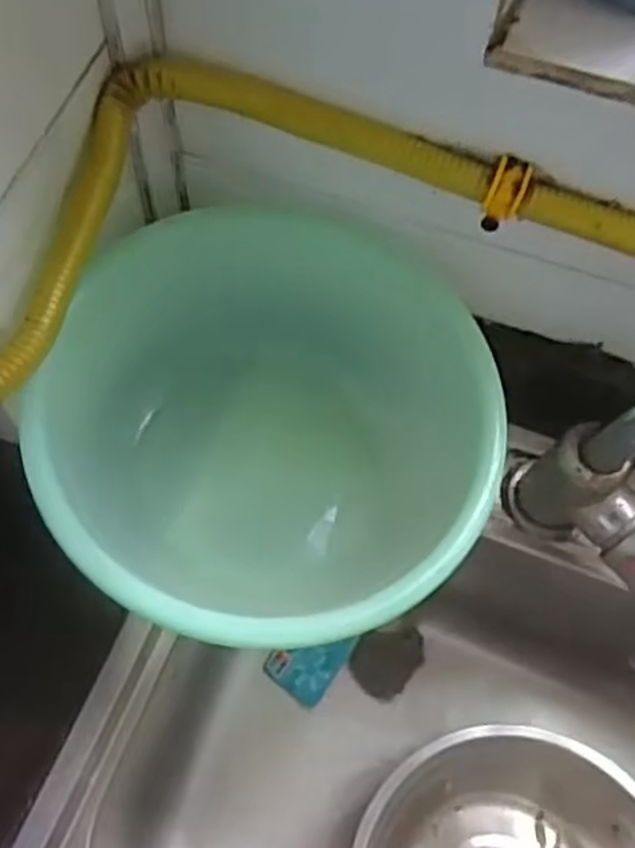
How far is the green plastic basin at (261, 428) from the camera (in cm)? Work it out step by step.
Edge pixels: (18, 428), (507, 428)
Actual size ≈ 30.2 cm
Apparent size = 507 - 18 = 489 px
Focal length ≈ 790 px
Depth = focal length × actual size / apparent size = 790 × 30.2 / 489 = 48.8 cm
